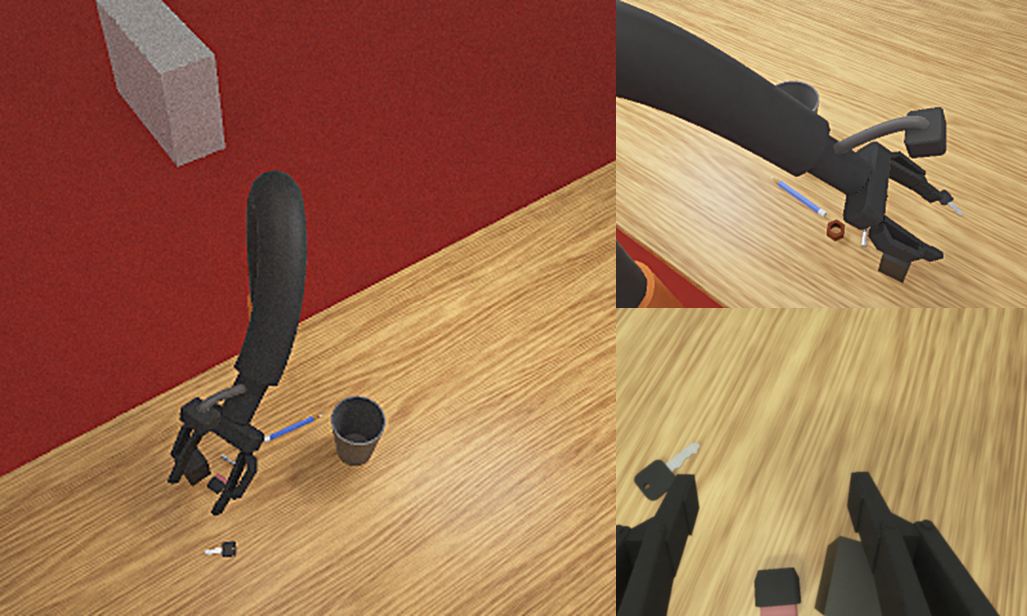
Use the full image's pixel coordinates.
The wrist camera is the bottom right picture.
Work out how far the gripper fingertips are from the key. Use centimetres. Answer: 9.3 cm, roughly.
